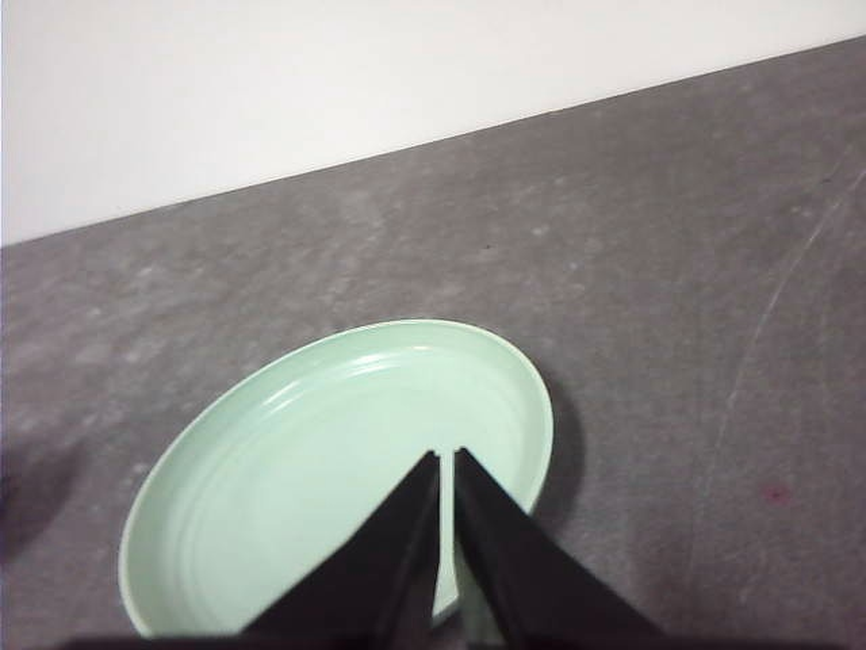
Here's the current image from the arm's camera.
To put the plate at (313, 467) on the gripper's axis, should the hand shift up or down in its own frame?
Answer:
down
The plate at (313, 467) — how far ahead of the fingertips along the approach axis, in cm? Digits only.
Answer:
16
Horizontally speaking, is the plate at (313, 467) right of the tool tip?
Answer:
No.
